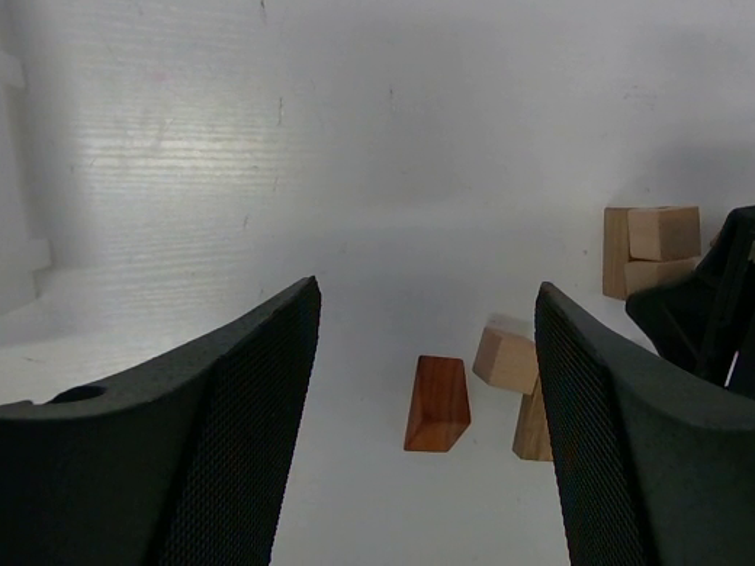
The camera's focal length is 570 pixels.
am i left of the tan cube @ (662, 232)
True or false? true
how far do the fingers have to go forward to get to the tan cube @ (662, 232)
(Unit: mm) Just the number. 125
